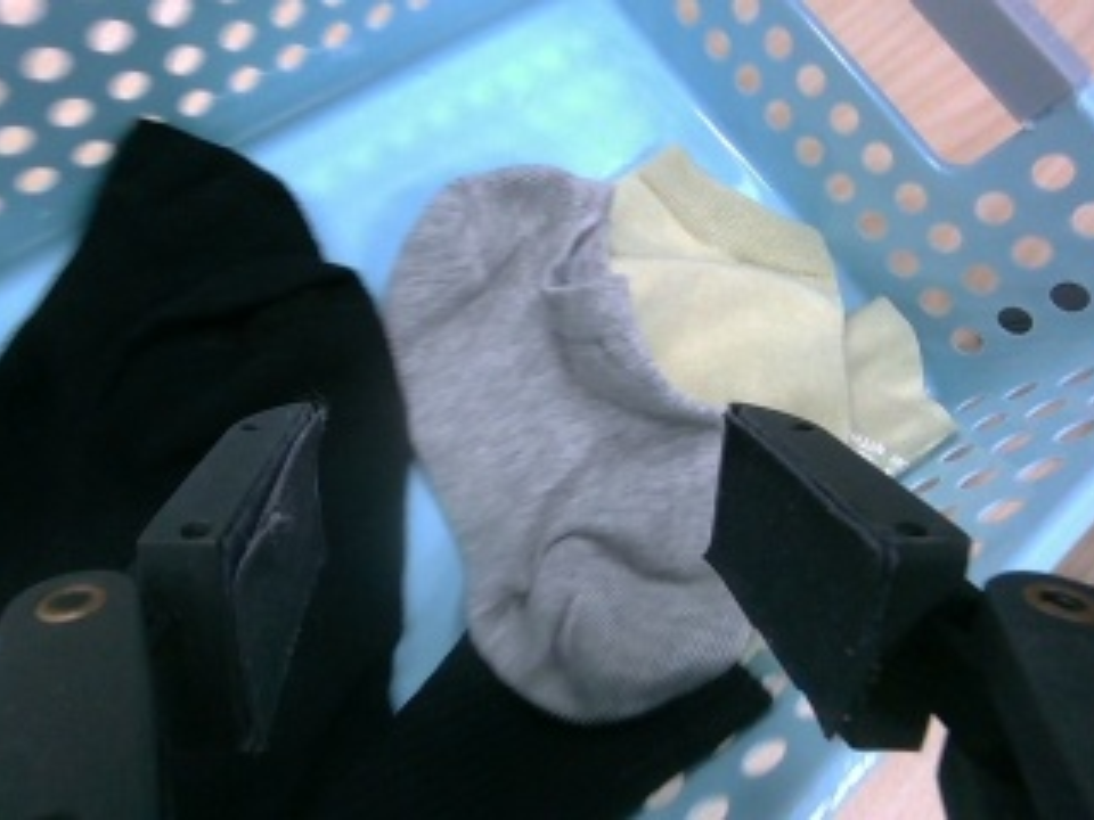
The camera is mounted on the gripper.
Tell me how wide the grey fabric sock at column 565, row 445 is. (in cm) I'd estimate 7.0 centimeters.
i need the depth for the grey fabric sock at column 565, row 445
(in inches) Depth: 7.6 inches.
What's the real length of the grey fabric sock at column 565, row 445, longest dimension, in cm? Roughly 13.9 centimeters.
